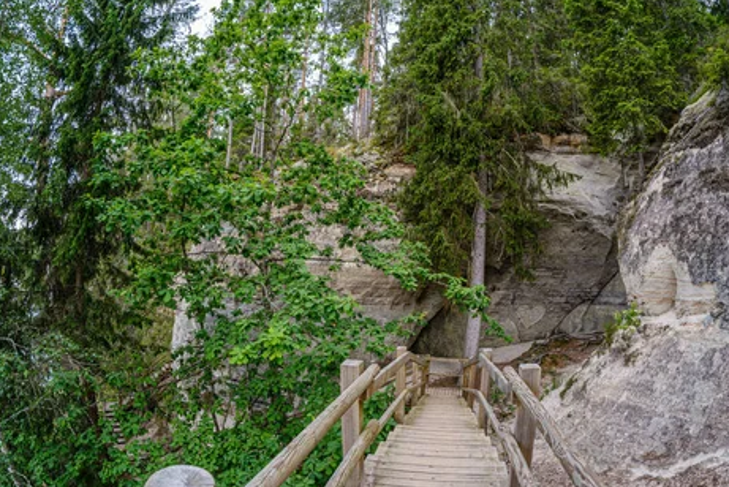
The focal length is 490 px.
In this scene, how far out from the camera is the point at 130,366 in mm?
6171

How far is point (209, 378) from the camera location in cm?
606

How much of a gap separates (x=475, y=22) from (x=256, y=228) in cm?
853

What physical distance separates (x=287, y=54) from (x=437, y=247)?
5651 mm

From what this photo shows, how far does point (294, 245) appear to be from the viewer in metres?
5.75

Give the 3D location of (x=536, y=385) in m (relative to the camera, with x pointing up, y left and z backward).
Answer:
(-1.22, -1.49, -4.05)

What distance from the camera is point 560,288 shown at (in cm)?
1410

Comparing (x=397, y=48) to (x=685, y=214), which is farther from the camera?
(x=397, y=48)

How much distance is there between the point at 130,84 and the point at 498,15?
27.7 ft

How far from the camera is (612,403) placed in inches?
266

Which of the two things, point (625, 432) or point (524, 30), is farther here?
point (524, 30)

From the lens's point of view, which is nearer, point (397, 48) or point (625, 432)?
point (625, 432)

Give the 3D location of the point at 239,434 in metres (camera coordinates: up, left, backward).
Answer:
(-2.18, 1.42, -5.56)

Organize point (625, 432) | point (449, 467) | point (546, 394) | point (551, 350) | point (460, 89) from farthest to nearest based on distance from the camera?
point (551, 350), point (460, 89), point (546, 394), point (625, 432), point (449, 467)

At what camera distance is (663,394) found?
621cm

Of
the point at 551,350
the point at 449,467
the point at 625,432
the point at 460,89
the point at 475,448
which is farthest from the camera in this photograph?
the point at 551,350

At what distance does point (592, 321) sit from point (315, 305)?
473 inches

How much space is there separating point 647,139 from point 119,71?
10777 millimetres

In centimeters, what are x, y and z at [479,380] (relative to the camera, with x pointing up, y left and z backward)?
(-216, -183, -747)

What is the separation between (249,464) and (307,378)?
4.19ft

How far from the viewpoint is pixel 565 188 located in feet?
40.5

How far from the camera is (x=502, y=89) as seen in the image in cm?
1127

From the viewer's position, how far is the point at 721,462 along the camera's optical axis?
5184 mm
